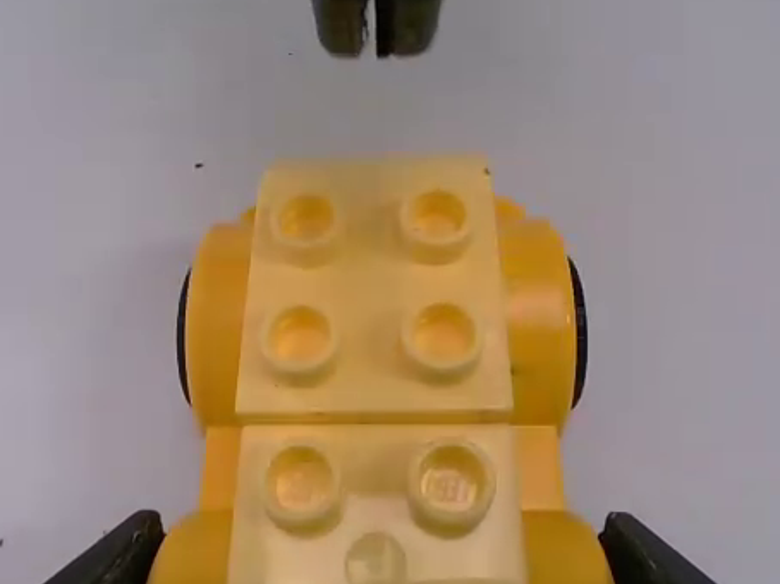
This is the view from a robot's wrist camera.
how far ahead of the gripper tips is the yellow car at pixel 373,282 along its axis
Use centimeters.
0.7 centimeters
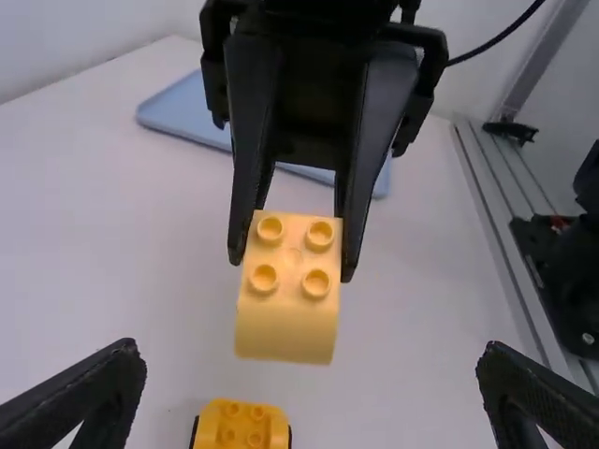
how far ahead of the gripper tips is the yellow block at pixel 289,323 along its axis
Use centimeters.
1.7 centimeters
